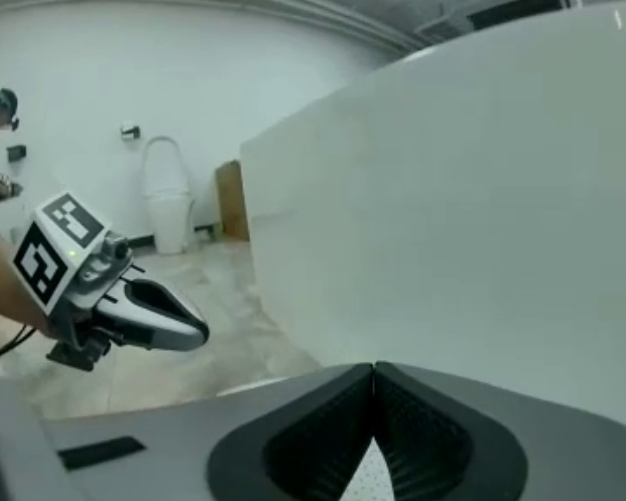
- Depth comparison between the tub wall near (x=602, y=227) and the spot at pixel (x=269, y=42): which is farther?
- The spot at pixel (x=269, y=42)
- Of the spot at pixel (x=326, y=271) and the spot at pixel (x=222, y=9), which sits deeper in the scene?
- The spot at pixel (x=222, y=9)
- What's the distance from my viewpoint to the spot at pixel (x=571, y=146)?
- About 13.5 cm
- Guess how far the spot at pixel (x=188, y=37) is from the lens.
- About 222.7 cm
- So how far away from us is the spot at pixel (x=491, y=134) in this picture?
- About 19.3 cm
